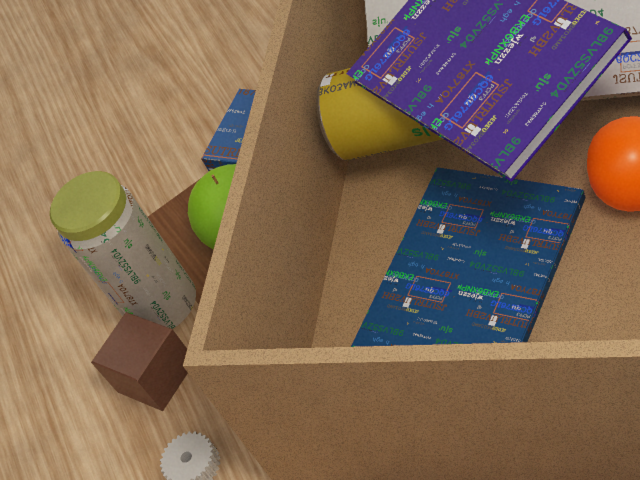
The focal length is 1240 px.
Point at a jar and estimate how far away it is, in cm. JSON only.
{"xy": [122, 249], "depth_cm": 96.8}
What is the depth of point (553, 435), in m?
0.80
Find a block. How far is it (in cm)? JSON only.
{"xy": [143, 361], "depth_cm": 97.9}
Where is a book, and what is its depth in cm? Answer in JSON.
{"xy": [490, 71], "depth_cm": 90.1}
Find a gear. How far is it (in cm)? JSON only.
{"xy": [190, 458], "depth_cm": 96.6}
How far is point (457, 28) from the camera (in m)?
0.94
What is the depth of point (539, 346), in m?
0.73
